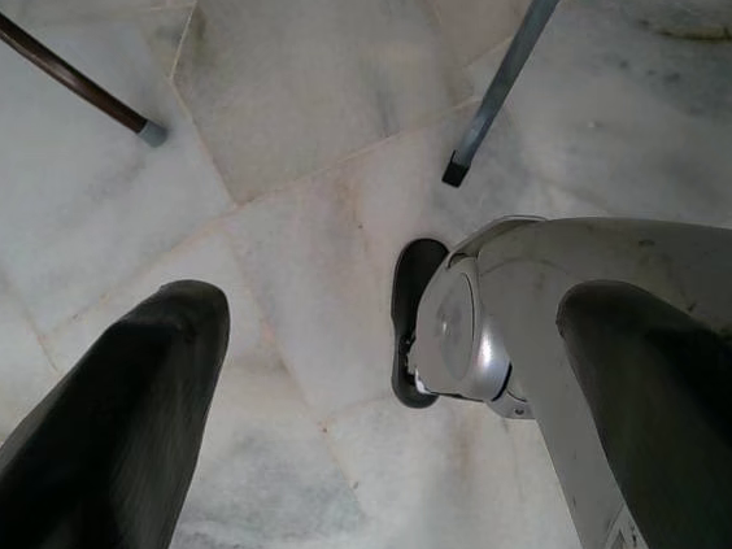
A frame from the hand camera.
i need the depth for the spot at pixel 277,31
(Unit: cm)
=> It's about 57.9cm away.
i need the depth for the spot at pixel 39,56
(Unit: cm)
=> It's about 48.3cm away.
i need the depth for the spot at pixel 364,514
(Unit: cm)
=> It's about 61.7cm away.
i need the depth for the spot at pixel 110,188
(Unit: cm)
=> It's about 59.0cm away.
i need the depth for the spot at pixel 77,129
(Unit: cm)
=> It's about 58.4cm away.
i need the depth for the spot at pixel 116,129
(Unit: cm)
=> It's about 58.4cm away.
